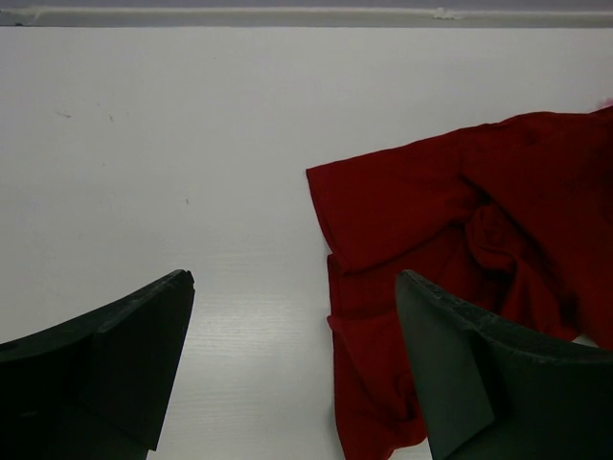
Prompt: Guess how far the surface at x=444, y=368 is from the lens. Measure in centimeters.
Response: 9.7

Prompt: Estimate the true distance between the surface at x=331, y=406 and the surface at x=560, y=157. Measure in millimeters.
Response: 339

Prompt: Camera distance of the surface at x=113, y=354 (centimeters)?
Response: 8.9

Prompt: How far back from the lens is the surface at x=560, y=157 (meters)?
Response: 0.383

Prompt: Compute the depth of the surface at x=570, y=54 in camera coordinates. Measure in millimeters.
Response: 477

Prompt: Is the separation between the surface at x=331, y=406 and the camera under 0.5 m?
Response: yes

